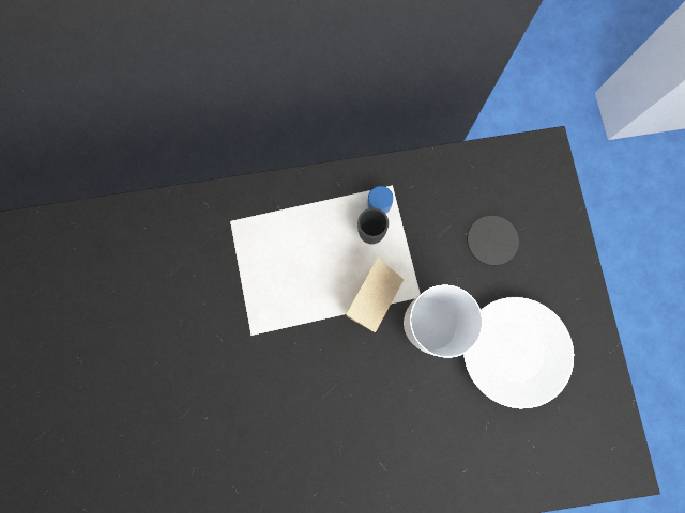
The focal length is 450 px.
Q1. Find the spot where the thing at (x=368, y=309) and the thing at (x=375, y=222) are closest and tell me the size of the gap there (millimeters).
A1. 34

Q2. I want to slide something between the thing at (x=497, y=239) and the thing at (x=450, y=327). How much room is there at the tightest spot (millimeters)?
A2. 94

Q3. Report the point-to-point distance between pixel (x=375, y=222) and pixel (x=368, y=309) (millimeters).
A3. 159

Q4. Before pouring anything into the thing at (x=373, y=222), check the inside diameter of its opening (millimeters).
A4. 44

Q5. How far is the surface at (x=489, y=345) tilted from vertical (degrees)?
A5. 89

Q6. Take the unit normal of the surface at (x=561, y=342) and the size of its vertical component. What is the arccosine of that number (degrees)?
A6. 33

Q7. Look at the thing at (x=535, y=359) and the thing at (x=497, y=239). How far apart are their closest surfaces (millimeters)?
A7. 62

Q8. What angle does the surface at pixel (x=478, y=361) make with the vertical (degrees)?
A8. 61

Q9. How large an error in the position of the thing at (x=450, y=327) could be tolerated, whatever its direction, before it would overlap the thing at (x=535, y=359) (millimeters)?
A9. 9

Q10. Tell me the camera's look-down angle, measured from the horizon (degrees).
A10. 80

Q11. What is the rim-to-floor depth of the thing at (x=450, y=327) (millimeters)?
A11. 134

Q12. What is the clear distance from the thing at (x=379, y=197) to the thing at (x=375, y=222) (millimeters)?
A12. 6

